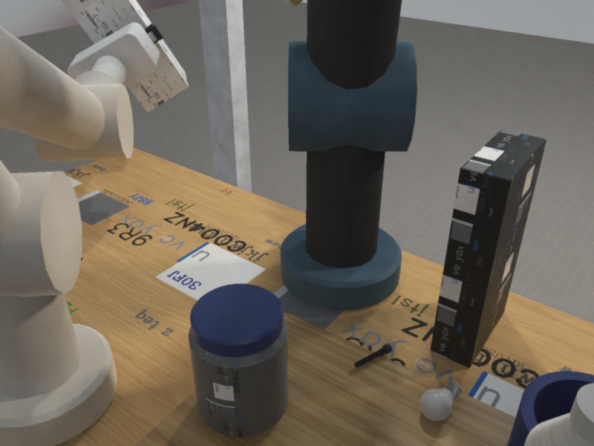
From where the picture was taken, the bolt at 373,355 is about 0.490 meters away.
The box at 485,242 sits 0.425 meters from the camera.
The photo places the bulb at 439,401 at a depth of 0.426 meters.
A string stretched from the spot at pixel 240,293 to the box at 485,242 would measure 0.188 meters.
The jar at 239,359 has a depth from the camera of 0.382 meters.
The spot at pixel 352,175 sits 0.502 meters from the camera.
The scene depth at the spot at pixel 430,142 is 2.656 meters.
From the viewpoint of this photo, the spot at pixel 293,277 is 0.556 meters away.
